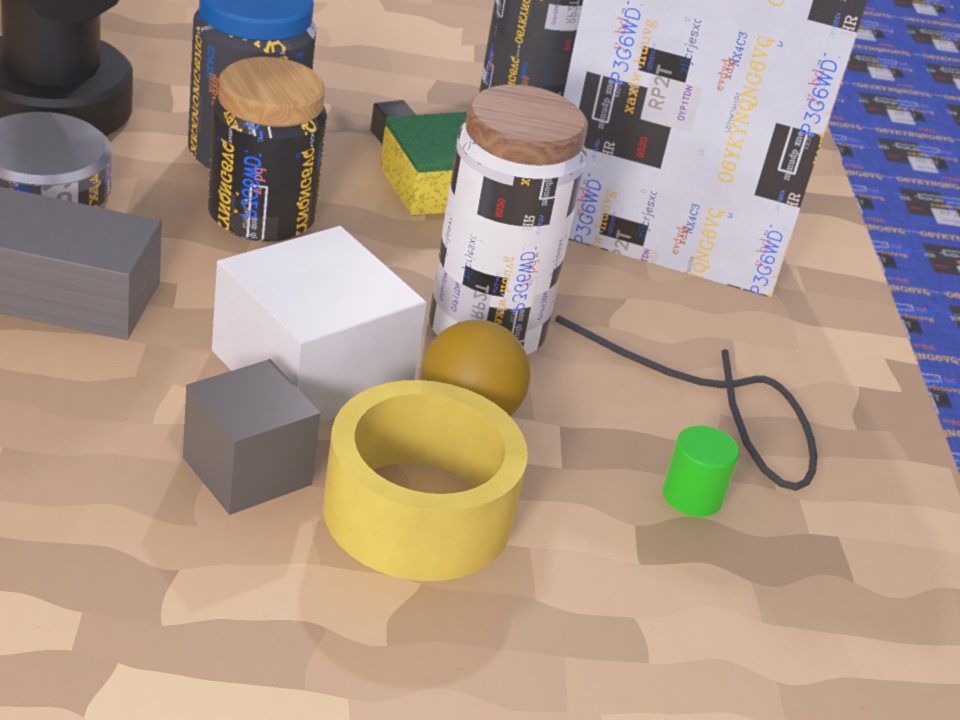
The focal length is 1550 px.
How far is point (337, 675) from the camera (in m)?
0.711
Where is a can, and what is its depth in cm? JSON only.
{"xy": [55, 157], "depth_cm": 95.6}
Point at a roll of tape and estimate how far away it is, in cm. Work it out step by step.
Location: (415, 519)
Edge pixels: (328, 463), (518, 498)
Span in pixels = sqrt((518 - 328)**2 + (498 - 463)**2) = 193 px
Real span ~ 9.5 cm
Distance = focal length * real span / span in pixels = 1550 * 9.5 / 193 = 76.3 cm
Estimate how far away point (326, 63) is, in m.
1.183
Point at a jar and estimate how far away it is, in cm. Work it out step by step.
Location: (267, 149)
Edge pixels: (211, 145), (322, 153)
Span in pixels = sqrt((322 - 211)**2 + (153 - 145)**2) = 111 px
Real span ~ 6.7 cm
Distance = focal length * real span / span in pixels = 1550 * 6.7 / 111 = 93.6 cm
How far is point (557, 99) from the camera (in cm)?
86.9
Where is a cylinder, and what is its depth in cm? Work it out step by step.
Location: (700, 471)
Edge pixels: (686, 513), (714, 428)
Span in pixels = sqrt((714 - 686)**2 + (513 - 428)**2) = 89 px
Real span ~ 4.8 cm
Distance = focal length * real span / span in pixels = 1550 * 4.8 / 89 = 83.6 cm
